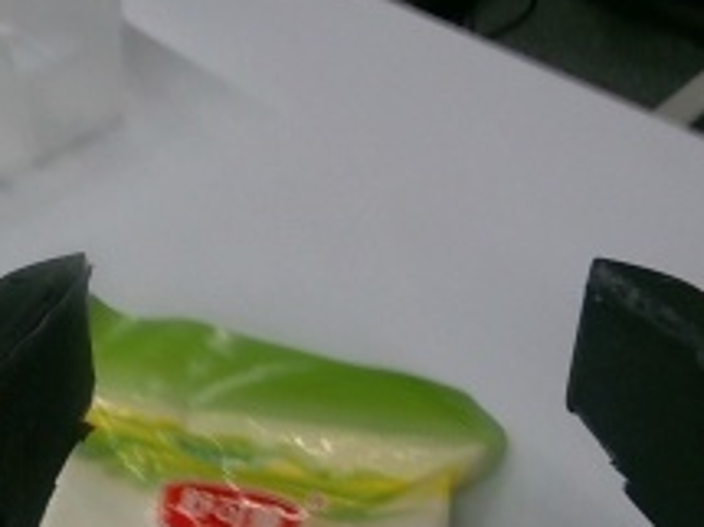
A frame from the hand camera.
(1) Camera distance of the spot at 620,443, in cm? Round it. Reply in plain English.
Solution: About 9 cm.
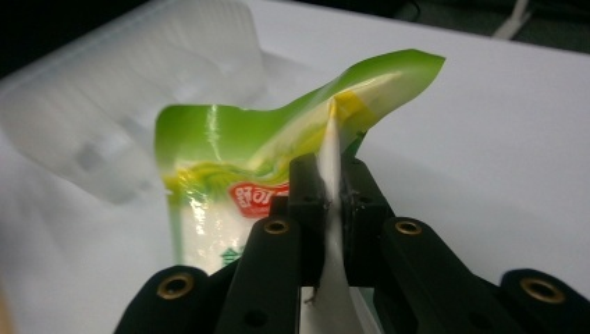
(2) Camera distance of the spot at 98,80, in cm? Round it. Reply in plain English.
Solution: About 35 cm.
